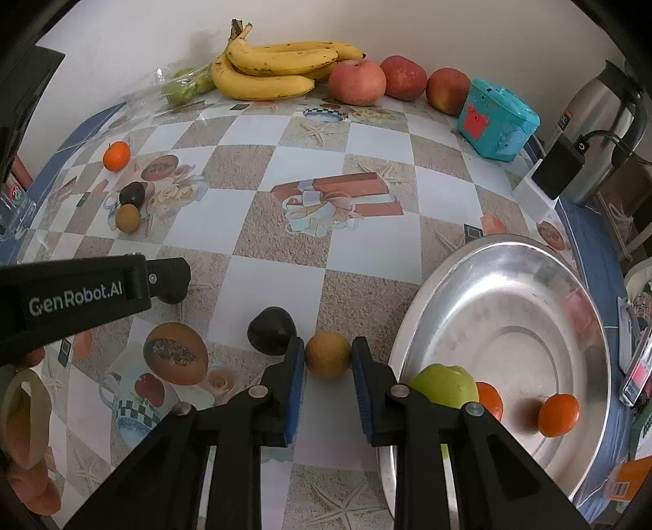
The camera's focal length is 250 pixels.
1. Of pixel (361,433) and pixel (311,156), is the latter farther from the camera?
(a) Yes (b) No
(a) Yes
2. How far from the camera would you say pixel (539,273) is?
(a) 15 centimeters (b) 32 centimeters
(a) 15 centimeters
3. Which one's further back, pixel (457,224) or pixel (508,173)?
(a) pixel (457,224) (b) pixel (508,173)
(b) pixel (508,173)
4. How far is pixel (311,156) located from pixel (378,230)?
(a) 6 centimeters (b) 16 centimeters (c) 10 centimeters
(c) 10 centimeters
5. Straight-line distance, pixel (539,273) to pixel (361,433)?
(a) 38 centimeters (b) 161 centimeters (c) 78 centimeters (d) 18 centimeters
(d) 18 centimeters
